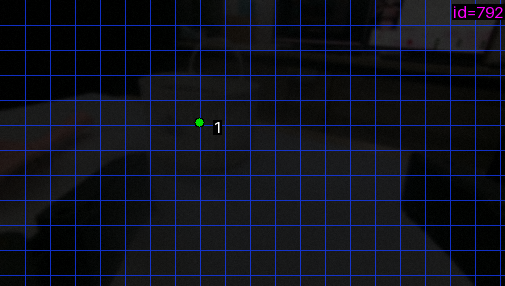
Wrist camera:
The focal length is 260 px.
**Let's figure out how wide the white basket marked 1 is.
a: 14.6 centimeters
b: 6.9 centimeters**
a

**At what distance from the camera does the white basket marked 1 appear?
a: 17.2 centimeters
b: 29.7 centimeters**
b

